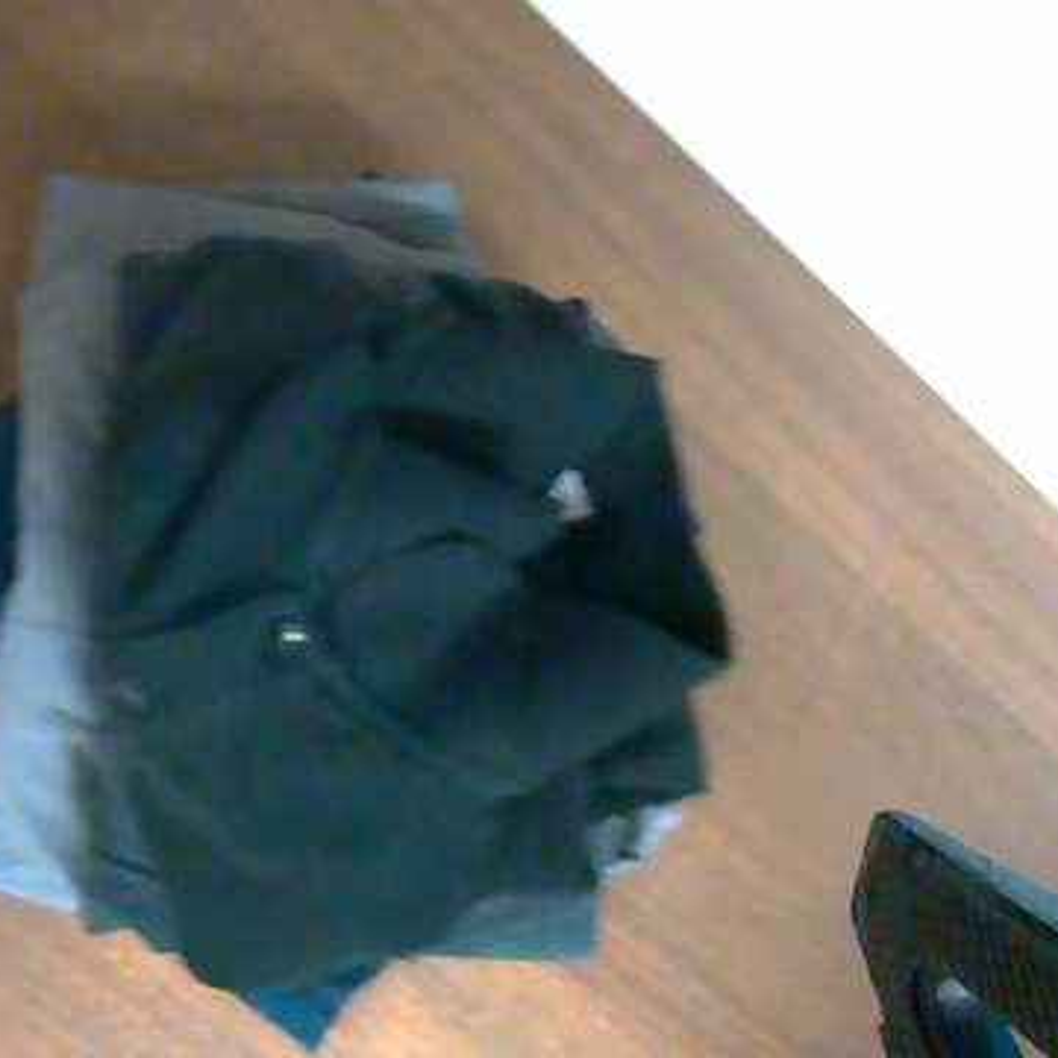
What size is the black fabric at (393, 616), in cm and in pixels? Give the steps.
Physical span ~ 22.7 cm
Opposite edges: (294, 246), (471, 904)
Span in the image = sqrt((471 - 294)**2 + (904 - 246)**2) = 681 px
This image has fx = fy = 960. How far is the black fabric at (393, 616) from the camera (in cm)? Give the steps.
Depth = focal length * physical span / span in the image = 960 * 22.7 / 681 = 32.0 cm
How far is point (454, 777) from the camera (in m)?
0.292
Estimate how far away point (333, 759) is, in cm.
27.6
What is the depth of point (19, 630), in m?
0.306
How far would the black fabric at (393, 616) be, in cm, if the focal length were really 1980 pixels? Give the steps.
Depth = focal length * physical span / span in the image = 1980 * 22.7 / 681 = 66.0 cm
